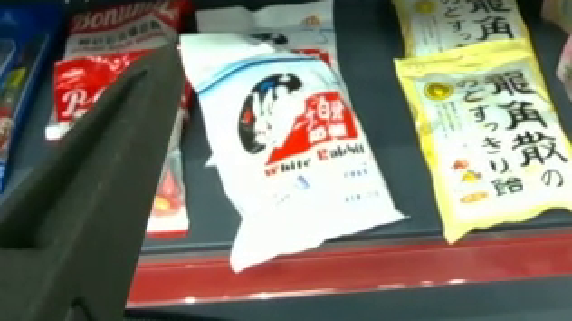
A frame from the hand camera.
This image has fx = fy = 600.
I'm about to grab the snack bag at pixel 507,173. How wide is it?
A. 11.6 centimeters
B. 7.4 centimeters
C. 4.7 centimeters
D. 18.1 centimeters
A.
what depth is the snack bag at pixel 507,173 at
A. 46.4 centimeters
B. 30.0 centimeters
C. 72.0 centimeters
A.
